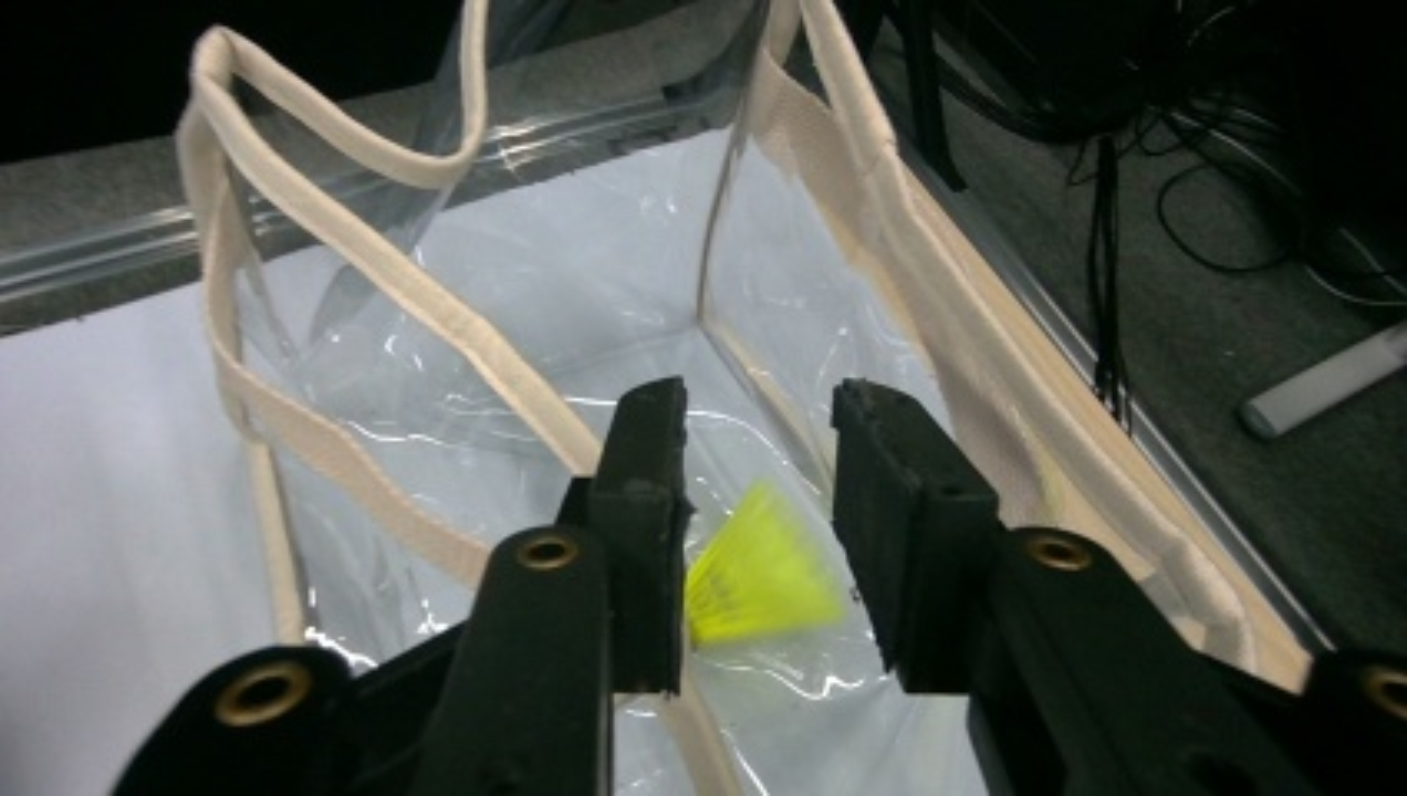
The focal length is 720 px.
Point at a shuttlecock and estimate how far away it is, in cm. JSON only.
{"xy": [764, 575], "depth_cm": 31.9}
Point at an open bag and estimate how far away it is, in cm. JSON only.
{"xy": [499, 349], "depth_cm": 15.8}
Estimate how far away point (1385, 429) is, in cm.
119.8
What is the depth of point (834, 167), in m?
0.199
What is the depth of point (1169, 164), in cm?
143.8
